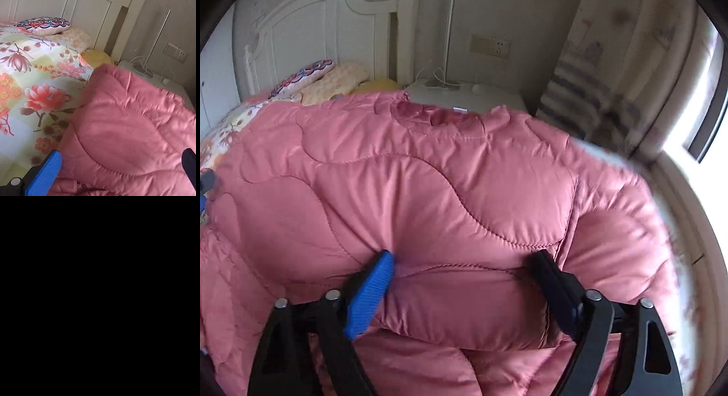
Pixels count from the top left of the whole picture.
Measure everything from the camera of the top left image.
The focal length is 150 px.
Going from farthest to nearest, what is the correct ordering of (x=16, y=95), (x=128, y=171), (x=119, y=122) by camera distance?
1. (x=16, y=95)
2. (x=119, y=122)
3. (x=128, y=171)

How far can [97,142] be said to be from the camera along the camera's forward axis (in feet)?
0.46

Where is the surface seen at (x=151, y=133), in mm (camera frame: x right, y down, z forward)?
(64, 43, 163)

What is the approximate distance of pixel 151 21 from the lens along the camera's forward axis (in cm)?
88.2

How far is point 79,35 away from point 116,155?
3.036 feet

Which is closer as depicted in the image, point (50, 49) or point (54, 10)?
point (50, 49)

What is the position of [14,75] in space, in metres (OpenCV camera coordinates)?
(-0.160, -0.045, 0.243)

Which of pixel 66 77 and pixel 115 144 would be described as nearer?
pixel 115 144

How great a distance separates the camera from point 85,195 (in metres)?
0.11

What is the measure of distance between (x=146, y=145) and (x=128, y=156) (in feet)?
0.09

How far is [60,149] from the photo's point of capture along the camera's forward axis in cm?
13.7

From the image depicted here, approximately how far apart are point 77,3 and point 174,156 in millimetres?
1138

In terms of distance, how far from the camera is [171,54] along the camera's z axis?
0.95 meters

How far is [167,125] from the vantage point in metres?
0.18

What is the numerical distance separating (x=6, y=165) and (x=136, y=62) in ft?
3.40

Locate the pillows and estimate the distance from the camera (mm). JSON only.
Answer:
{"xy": [44, 25], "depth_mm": 719}

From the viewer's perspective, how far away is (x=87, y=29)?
3.280 ft

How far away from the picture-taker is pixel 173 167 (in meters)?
0.13
